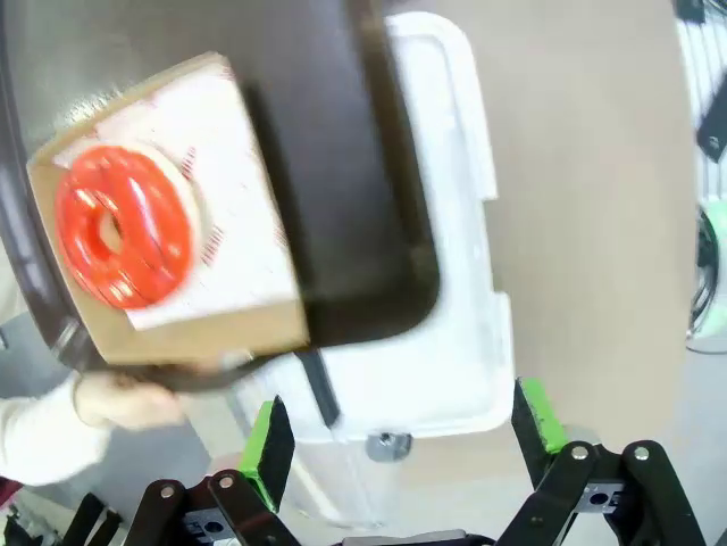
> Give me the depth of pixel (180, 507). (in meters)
0.086 meters
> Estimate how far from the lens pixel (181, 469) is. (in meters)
2.082 meters
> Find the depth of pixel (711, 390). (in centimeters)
113.5 centimeters
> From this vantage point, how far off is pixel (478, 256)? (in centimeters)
39.3 centimeters
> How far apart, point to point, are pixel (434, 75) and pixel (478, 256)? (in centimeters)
17.7 centimeters
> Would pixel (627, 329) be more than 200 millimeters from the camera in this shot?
Yes
